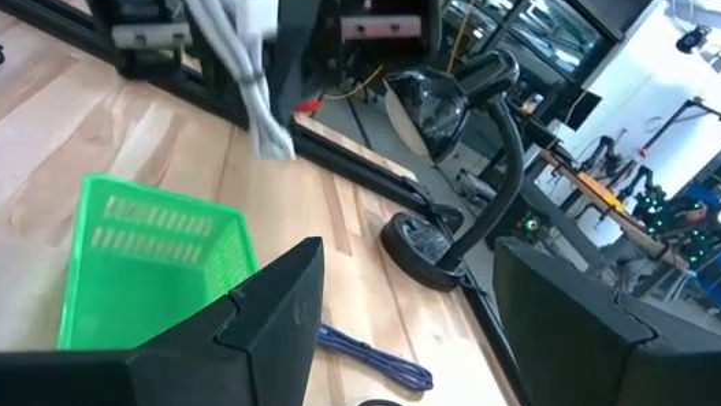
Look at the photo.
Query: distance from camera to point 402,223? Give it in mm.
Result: roughly 605 mm
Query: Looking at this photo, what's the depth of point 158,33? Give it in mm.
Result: roughly 242 mm
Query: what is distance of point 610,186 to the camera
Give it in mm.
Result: roughly 3516 mm
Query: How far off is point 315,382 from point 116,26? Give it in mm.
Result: roughly 271 mm
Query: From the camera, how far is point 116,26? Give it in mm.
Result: roughly 239 mm
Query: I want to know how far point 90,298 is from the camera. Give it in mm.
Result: roughly 288 mm
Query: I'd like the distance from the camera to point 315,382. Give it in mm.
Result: roughly 342 mm
